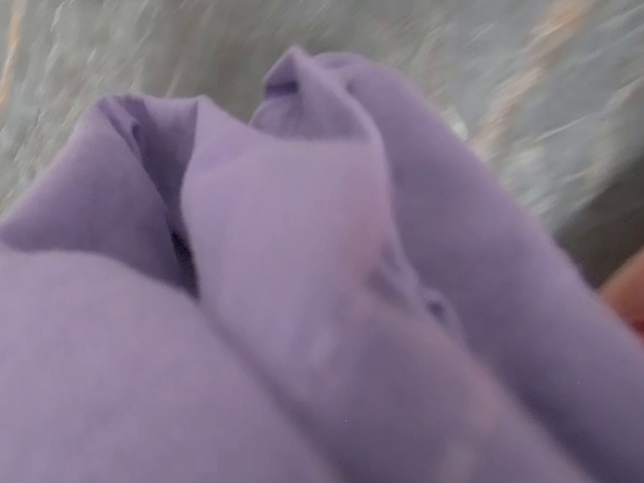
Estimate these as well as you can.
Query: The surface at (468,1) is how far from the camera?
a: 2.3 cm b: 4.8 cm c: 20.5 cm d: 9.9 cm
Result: c
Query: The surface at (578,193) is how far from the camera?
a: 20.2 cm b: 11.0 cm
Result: a
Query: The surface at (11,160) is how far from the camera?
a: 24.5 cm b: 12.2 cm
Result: a
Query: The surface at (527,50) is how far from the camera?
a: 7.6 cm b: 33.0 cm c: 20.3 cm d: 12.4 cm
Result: c
